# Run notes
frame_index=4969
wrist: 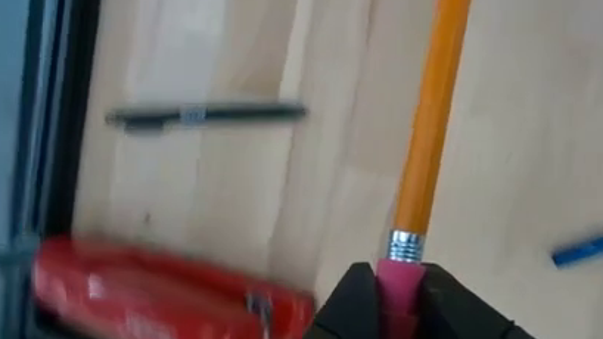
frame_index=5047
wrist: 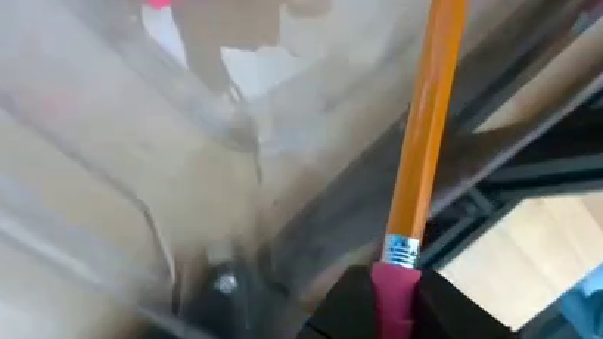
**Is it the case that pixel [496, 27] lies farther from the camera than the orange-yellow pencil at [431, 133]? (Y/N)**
Y.

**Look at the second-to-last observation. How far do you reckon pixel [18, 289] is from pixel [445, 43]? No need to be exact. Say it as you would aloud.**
Thirty-six centimetres.

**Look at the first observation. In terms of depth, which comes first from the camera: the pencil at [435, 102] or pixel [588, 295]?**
The pencil at [435, 102].

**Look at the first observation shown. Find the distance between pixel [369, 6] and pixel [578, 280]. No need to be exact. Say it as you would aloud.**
Seventeen centimetres.

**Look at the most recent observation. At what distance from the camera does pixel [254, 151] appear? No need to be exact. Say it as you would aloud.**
Twenty-two centimetres.

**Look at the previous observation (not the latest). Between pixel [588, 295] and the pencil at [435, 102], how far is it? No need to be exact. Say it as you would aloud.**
Seventeen centimetres.

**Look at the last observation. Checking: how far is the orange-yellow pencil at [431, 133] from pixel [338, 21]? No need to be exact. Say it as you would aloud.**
Twelve centimetres.

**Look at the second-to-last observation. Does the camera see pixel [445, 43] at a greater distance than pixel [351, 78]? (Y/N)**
N.

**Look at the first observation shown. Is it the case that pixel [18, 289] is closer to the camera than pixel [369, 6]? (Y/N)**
N.

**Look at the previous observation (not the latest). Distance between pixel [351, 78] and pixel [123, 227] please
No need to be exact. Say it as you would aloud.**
Nineteen centimetres.

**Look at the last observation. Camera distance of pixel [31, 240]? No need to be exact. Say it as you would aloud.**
Twenty-two centimetres.

